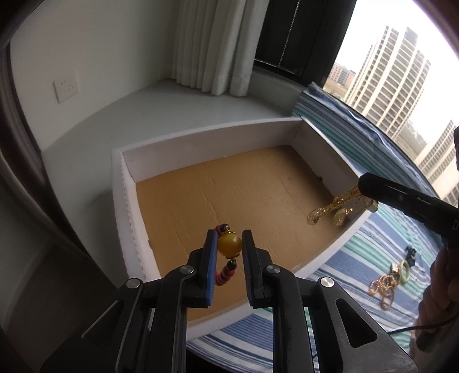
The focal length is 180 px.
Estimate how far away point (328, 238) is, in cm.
33.9
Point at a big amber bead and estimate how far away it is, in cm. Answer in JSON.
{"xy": [228, 244], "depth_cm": 11.0}
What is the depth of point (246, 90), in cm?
65.0
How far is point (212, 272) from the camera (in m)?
0.080
